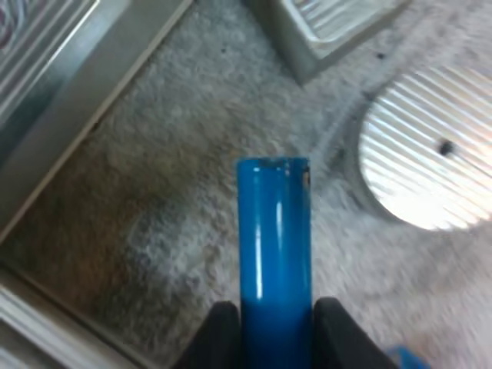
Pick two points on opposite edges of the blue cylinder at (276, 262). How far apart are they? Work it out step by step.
Physical size ≈ 1.4 cm
Edges: (240, 264), (310, 262)
Apparent size = sqrt((310 - 240)^2 + (264 - 262)^2) = 70 px
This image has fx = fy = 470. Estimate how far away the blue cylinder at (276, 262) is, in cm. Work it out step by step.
Distance from the camera = focal length * physical size / apparent size = 470 * 1.4 / 70 = 9.4 cm
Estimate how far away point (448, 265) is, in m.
0.166
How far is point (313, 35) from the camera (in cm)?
13.5
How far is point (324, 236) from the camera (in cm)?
16.5
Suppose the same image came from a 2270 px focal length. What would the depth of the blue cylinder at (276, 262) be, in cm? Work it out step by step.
Distance from the camera = focal length * physical size / apparent size = 2270 * 1.4 / 70 = 45.4 cm
